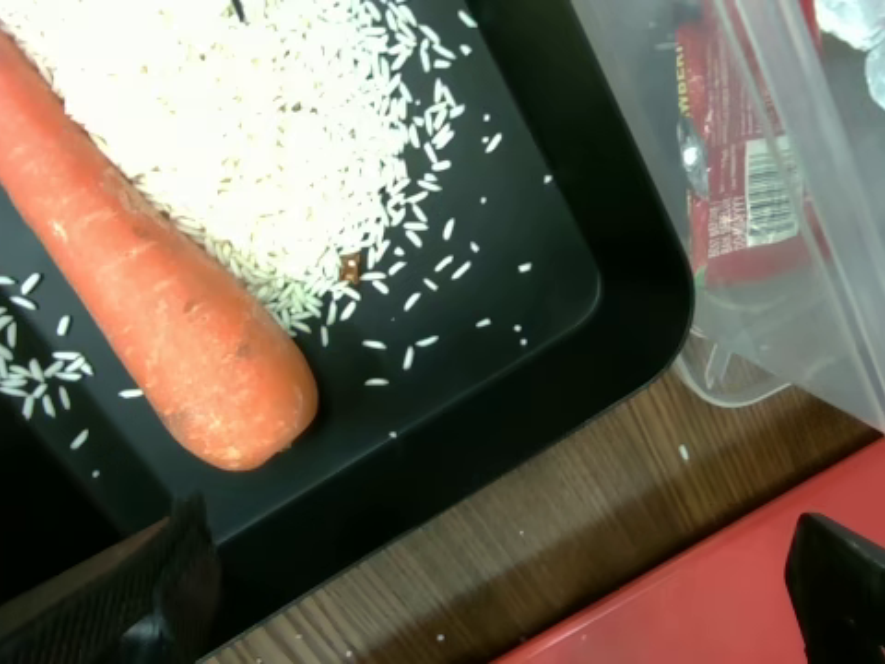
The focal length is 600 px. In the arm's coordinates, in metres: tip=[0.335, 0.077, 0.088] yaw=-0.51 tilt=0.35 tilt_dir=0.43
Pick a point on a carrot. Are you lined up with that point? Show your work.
Carrot: pixel (212, 358)
Going straight down, the gripper lands at: (433, 388)
Gap right in the picture ≈ -0.056 m
Gap up in the picture ≈ 0.018 m
Picture right, in the arm's axes = (cos(yaw), sin(yaw)) = (cos(-0.51), sin(-0.51)) = (0.873, -0.488)
Picture up, in the arm's axes = (-sin(yaw), cos(yaw)) = (0.488, 0.873)
Move = gap right * picture right + gap up * picture up = -0.056 * (0.873, -0.488) + 0.018 * (0.488, 0.873) = (-0.040, 0.043) m
Target = tip + move = (0.335, 0.077) + (-0.040, 0.043) = (0.295, 0.120) m
Length of the move = sqrt((-0.040)^2 + 0.043^2) = 0.059 m
Lined up (within 0.02 m)? 0.059 >= 0.02, so no
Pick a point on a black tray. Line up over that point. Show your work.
Black tray: pixel (410, 443)
Going straight down, the gripper lands at: (433, 388)
Gap right in the picture ≈ -0.008 m
Gap up in the picture ≈ -0.016 m
Picture right, in the arm's axes = (cos(yaw), sin(yaw)) = (cos(-0.51), sin(-0.51)) = (0.873, -0.488)
Picture up, in the arm's axes = (-sin(yaw), cos(yaw)) = (0.488, 0.873)
Move = gap right * picture right + gap up * picture up = -0.008 * (0.873, -0.488) + (-0.016) * (0.488, 0.873) = (-0.015, -0.010) m
Target = tip + move = (0.335, 0.077) + (-0.015, -0.010) = (0.320, 0.067) m
Length of the move = sqrt((-0.015)^2 + (-0.010)^2) = 0.018 m
Lined up to begin with (within 0.02 m)? 0.018 < 0.02, so yes
